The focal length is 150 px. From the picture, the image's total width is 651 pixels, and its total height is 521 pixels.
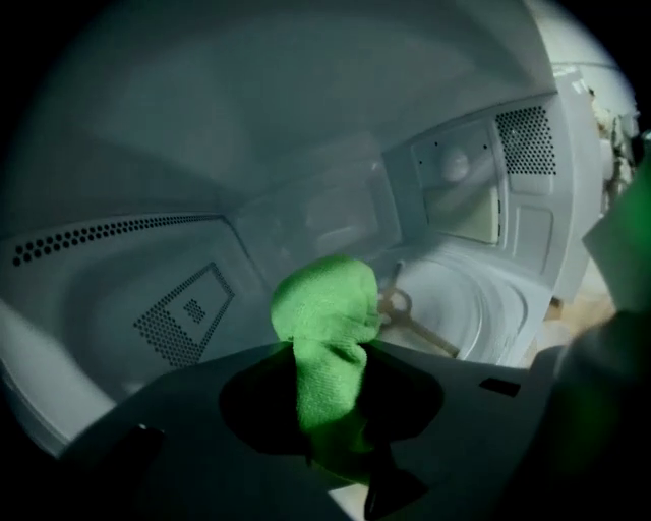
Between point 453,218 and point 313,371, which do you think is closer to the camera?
point 313,371

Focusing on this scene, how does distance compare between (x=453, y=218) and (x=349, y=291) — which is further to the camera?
(x=453, y=218)

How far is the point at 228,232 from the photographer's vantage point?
20.0 cm

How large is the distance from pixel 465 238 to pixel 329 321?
205mm

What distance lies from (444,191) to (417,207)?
0.059 meters

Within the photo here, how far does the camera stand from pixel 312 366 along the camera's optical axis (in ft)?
0.253

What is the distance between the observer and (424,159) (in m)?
0.167

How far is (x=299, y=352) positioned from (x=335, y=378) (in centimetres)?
2.5

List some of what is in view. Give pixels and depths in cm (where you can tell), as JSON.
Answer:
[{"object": "glass turntable plate", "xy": [488, 306]}, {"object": "bunched green microfibre cloth", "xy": [323, 306], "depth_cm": 8.3}]

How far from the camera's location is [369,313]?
0.282 feet

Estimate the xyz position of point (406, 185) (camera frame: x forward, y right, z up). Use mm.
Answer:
(224, 133, 124)

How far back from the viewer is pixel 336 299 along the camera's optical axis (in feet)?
0.272

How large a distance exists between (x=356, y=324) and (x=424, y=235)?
22.5cm

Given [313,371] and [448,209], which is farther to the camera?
[448,209]

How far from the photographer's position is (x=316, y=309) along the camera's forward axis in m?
0.083

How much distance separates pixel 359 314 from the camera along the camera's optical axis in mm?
84

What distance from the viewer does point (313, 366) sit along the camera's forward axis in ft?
0.253

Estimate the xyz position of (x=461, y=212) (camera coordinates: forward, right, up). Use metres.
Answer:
(0.152, 0.170, 0.060)
